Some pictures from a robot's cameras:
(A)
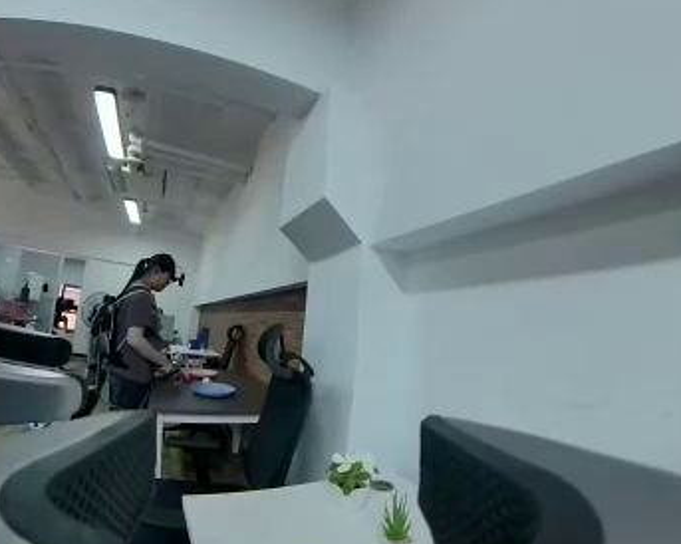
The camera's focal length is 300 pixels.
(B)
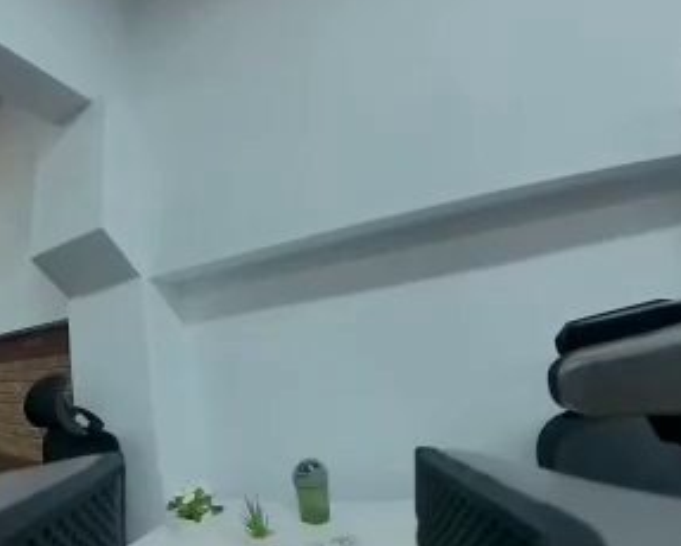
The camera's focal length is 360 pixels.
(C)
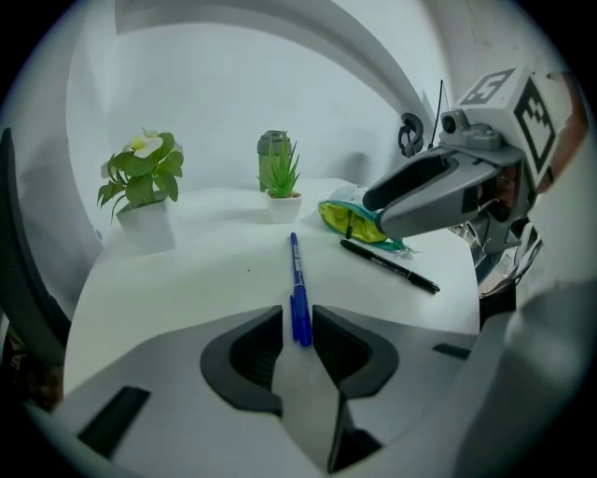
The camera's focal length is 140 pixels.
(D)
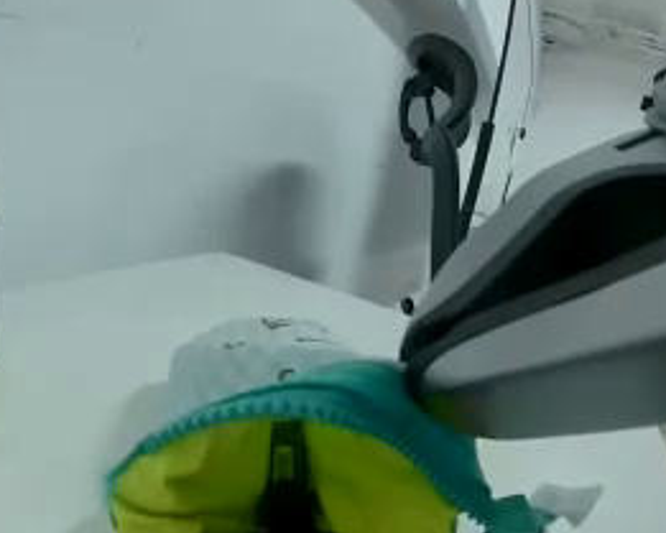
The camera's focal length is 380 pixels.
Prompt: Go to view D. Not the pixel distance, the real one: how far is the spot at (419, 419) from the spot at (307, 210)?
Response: 0.84 metres

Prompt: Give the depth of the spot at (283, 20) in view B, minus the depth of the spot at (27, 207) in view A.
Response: -2.20 metres

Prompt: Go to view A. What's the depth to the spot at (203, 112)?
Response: 2.45 metres

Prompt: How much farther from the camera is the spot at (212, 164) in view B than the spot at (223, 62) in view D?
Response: 0.46 metres

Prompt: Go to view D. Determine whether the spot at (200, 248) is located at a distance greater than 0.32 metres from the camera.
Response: yes

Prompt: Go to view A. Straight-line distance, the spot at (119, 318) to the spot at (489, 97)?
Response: 1.74 metres

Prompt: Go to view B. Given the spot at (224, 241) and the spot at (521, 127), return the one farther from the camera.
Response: the spot at (224, 241)

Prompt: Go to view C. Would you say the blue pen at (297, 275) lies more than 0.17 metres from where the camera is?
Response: no

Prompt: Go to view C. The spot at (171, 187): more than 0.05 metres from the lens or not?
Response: yes

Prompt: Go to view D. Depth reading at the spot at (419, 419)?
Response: 0.09 metres

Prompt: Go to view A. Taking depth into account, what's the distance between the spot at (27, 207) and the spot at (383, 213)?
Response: 5.83 metres

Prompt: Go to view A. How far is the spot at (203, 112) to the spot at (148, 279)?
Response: 1.83 metres

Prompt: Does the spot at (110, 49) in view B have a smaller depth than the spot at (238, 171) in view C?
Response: no

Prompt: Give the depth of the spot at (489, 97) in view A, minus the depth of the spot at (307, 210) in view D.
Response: -0.23 metres

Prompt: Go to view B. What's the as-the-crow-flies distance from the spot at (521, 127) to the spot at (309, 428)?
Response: 1.01 metres

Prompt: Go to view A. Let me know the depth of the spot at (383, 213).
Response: 0.98 metres

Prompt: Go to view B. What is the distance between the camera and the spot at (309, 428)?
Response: 1.01 metres

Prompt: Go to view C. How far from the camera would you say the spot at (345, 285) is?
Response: 0.14 metres

